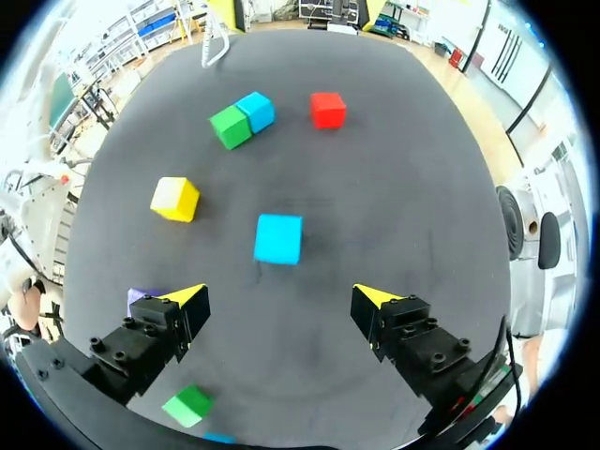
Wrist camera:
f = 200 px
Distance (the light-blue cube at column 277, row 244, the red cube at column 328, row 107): 147 millimeters.
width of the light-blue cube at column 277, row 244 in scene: 30 millimeters.
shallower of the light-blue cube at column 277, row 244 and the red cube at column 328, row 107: The light-blue cube.
